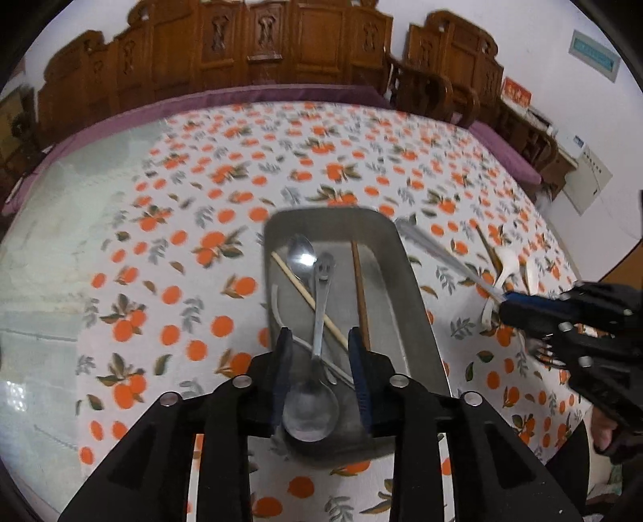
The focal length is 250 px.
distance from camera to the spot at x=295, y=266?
238 mm.
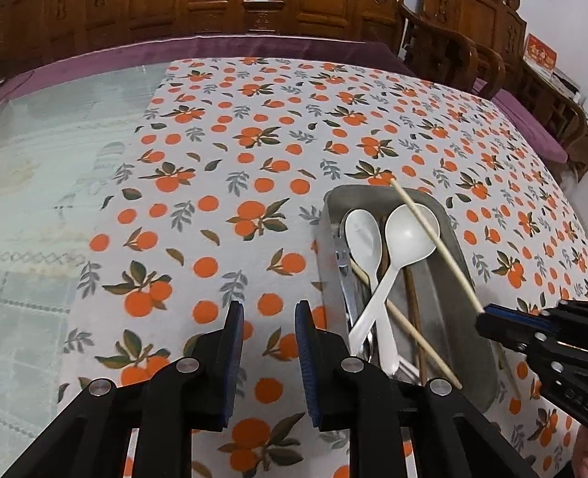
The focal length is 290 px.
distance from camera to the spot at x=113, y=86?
434 mm.
